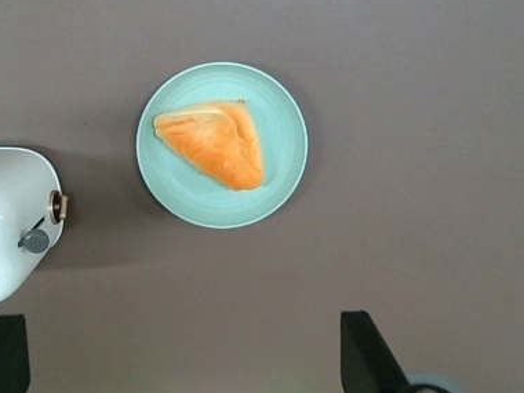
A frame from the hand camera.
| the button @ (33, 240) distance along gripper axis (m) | 0.345 |
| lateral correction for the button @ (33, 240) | left |
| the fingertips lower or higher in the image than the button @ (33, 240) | lower |
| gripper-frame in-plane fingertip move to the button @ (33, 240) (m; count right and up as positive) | (-0.174, -0.102) |
